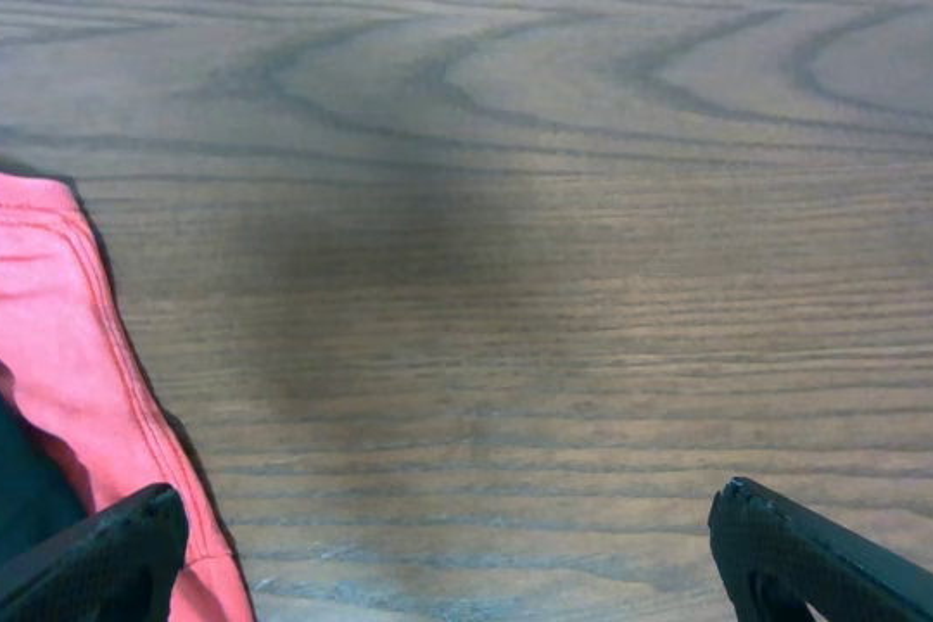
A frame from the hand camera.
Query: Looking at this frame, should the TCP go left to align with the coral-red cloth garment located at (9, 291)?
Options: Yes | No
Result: Yes
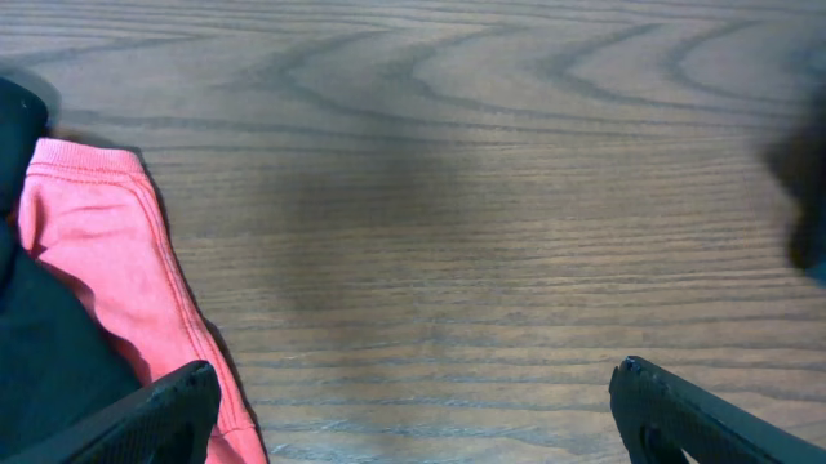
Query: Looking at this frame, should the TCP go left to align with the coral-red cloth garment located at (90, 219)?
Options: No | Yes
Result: Yes
